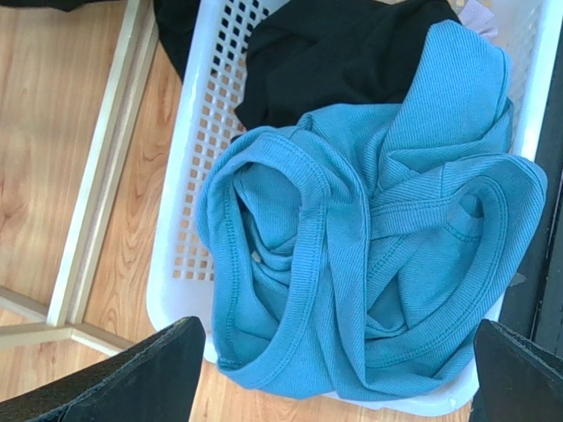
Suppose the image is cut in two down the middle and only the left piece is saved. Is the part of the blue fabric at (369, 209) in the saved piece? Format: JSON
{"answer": "no"}
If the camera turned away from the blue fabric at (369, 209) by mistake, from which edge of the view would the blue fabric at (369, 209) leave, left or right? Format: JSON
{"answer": "right"}
